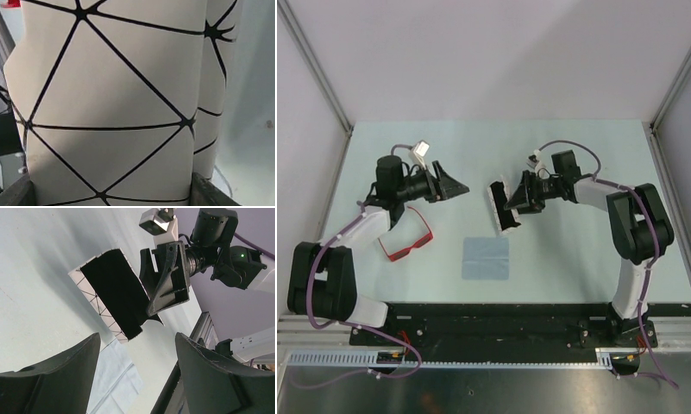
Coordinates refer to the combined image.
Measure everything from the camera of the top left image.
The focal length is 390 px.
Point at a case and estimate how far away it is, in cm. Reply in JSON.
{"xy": [114, 80], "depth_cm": 10.4}
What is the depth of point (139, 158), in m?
0.12
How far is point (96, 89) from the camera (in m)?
0.10
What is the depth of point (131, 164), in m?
0.12
